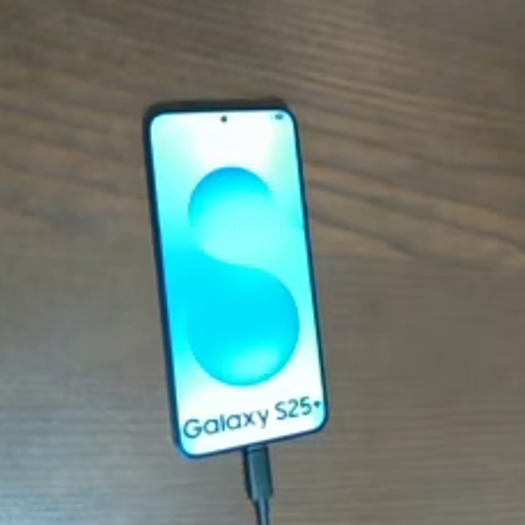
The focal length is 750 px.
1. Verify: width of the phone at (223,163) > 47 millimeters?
Yes.
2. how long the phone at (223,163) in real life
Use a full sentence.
The physical length of the phone at (223,163) comes to roughly 159 millimeters.
